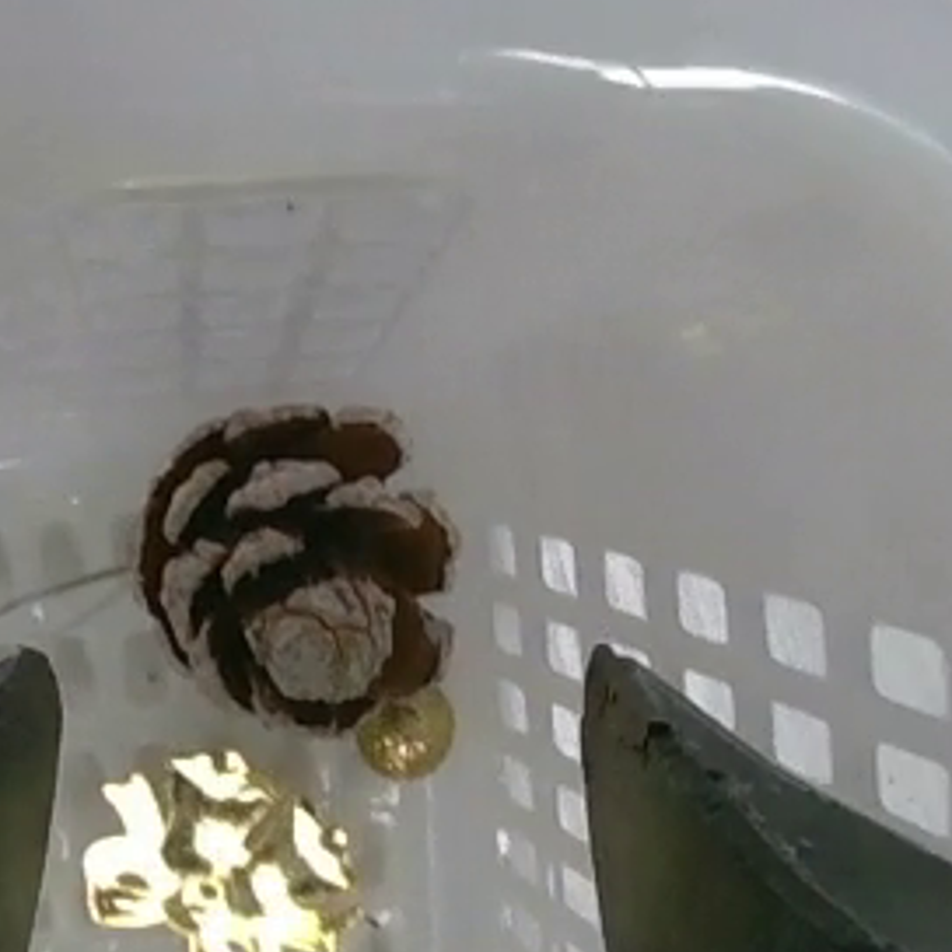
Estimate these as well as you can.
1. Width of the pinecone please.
3.4 centimetres
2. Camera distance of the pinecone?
15.3 centimetres
